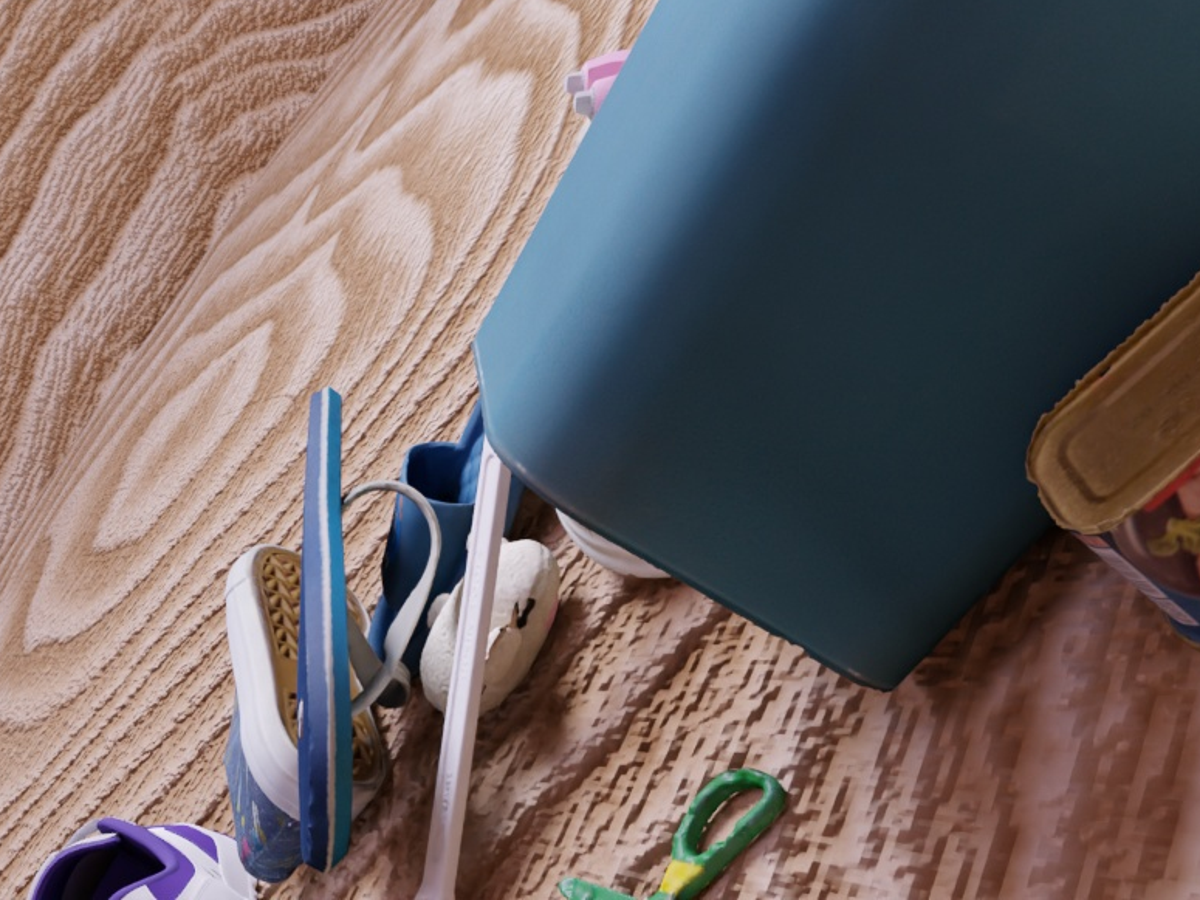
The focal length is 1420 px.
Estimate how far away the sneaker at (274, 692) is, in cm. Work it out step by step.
Edge pixels: (278, 545), (278, 882)
True span across the line of sight ≈ 17.9 cm
Span in the image = 882 - 545 = 337 px
Distance = focal length · true span / span in the image = 1420 · 17.9 / 337 = 75.4 cm
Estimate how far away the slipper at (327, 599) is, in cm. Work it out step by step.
Edge pixels: (336, 391), (320, 871)
True span across the line of sight ≈ 22.2 cm
Span in the image = √((336 - 320)² + (871 - 391)²) = 480 px
Distance = focal length · true span / span in the image = 1420 · 22.2 / 480 = 65.7 cm
